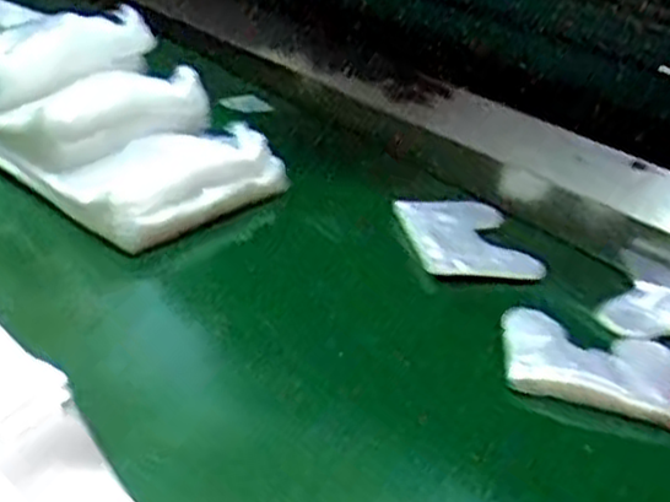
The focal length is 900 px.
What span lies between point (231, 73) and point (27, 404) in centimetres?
65.2

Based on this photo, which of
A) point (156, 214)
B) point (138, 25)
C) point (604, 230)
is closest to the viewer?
point (156, 214)

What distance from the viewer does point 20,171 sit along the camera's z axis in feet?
2.489

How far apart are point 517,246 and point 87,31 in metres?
0.449

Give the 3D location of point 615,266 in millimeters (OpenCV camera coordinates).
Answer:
(233, 14, 778)

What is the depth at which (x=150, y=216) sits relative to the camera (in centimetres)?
71.2

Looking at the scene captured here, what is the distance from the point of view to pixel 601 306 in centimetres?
74.5

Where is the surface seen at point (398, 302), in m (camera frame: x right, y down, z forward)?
(0.052, 0.043, 0.753)

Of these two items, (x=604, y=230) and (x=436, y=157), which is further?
(x=436, y=157)

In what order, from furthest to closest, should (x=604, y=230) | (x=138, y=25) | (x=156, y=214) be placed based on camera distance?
(x=138, y=25) → (x=604, y=230) → (x=156, y=214)

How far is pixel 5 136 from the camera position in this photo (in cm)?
75.7

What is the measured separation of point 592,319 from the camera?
2.384 feet

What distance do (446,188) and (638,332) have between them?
0.284 meters

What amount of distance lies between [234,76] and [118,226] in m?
0.452

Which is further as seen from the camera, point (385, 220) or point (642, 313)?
point (385, 220)

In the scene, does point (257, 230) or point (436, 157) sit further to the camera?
point (436, 157)

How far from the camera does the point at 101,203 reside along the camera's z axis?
696 mm

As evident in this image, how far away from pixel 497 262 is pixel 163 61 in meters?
0.589

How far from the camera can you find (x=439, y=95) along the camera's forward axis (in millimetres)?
867

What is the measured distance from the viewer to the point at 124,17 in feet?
2.855

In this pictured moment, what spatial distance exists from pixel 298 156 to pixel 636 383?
53.5cm

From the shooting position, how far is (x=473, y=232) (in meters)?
0.789

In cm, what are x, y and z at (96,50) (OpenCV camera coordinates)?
(-23.3, -19.5, 87.0)
